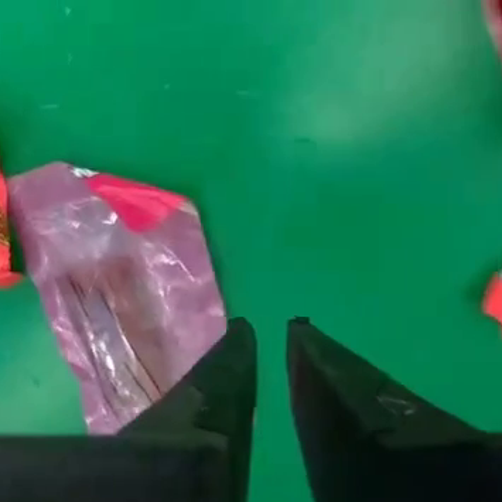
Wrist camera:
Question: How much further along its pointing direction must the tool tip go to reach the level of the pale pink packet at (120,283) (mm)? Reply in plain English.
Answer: Along where the gripper points, the separation between its tips and the pale pink packet at (120,283) is 58 mm.

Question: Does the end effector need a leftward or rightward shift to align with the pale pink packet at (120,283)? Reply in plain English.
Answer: Relative to my fingers, the pale pink packet at (120,283) is on my left.

